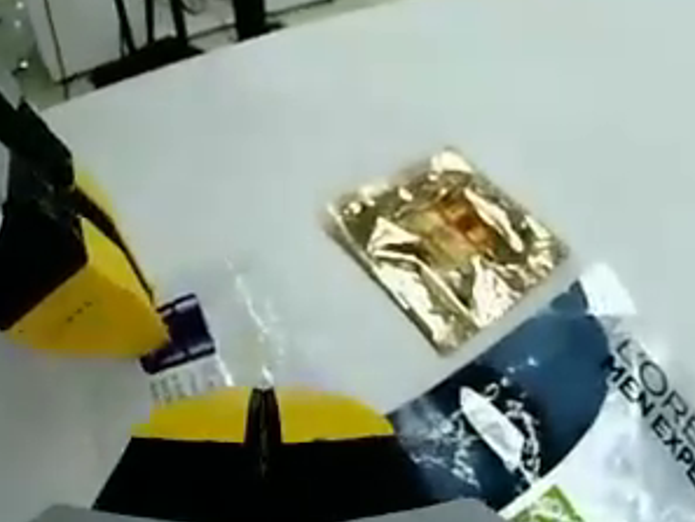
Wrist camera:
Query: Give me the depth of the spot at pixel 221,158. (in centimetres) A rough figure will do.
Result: 19 cm
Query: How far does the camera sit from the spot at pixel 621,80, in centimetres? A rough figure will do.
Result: 23 cm
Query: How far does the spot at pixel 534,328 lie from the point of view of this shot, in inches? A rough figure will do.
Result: 6 in
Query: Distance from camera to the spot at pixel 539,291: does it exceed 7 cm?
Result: Yes
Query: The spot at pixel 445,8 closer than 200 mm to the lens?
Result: No
